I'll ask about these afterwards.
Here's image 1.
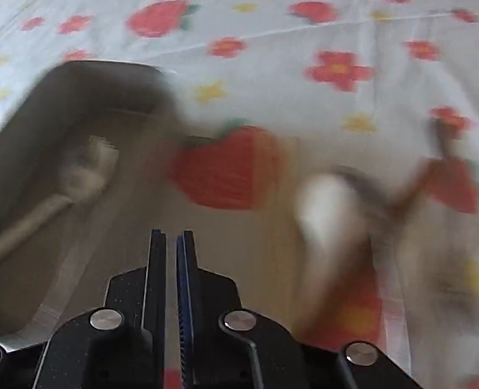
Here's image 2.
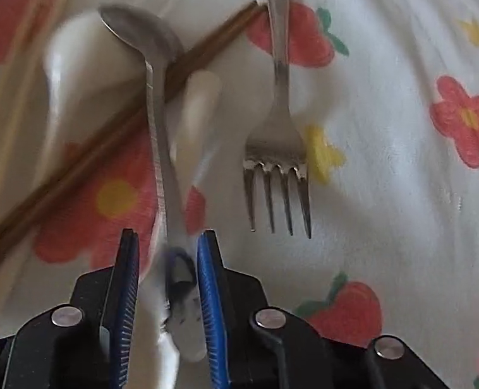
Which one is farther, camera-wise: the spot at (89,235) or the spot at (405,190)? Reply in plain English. Between the spot at (405,190) and the spot at (89,235), the one that lies farther from the camera is the spot at (405,190).
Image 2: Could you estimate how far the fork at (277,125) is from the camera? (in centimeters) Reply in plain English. Measured from the camera, the fork at (277,125) is 16.4 centimeters away.
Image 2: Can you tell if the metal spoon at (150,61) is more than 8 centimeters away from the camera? Yep.
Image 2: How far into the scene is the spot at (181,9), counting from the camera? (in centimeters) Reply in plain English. The z-distance from the camera to the spot at (181,9) is 18.7 centimeters.
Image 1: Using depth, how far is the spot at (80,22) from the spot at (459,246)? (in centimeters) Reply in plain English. The straight-line distance between the spot at (80,22) and the spot at (459,246) is 45.7 centimeters.
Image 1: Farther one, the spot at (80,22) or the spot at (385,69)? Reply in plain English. Between the spot at (80,22) and the spot at (385,69), the greater distance from the camera belongs to the spot at (80,22).
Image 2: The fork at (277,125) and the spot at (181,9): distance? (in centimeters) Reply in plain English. The fork at (277,125) and the spot at (181,9) are 8.6 centimeters apart.
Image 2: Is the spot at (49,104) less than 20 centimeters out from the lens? Yep.
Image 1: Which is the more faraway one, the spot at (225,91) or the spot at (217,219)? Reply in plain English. Out of the spot at (225,91) and the spot at (217,219), the one further from the camera is the spot at (225,91).
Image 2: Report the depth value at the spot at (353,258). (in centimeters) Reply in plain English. The camera is separated from the spot at (353,258) by 14.6 centimeters.
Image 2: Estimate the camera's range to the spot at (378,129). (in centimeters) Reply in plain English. The spot at (378,129) is at a depth of 17.1 centimeters.
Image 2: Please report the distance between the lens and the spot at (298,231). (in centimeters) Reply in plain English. The camera depth at the spot at (298,231) is 14.7 centimeters.
